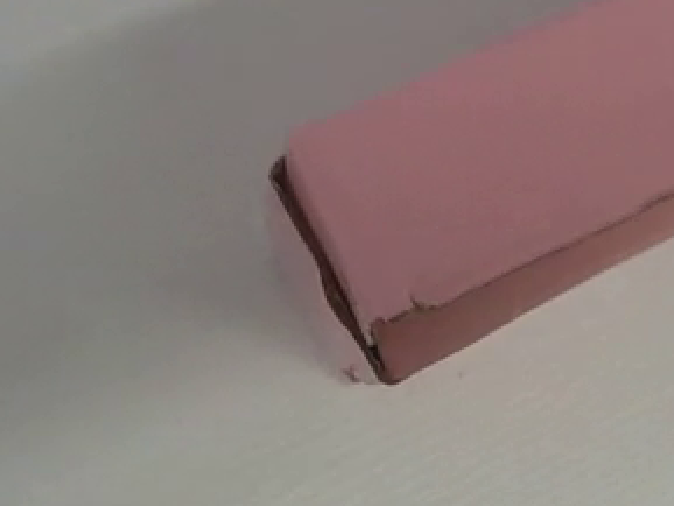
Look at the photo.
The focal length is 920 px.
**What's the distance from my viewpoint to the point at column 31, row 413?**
23.8 centimetres

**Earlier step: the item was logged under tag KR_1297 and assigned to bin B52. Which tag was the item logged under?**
KR_1297

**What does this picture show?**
It shows a close view of one end of a pink, box-like object on a pale surface.

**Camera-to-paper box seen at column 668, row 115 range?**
15.0 centimetres

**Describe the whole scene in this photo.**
A pink, box-shaped object with worn, torn edges lies on a plain pale surface and runs out of view on the right. Its near end has a dark brown edge, and a soft shadow darkens the surface on the left and above. Nothing else stands out in view.

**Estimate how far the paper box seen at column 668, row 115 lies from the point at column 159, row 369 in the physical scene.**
14.7 centimetres

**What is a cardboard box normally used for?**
It is used to hold, store or protect things.

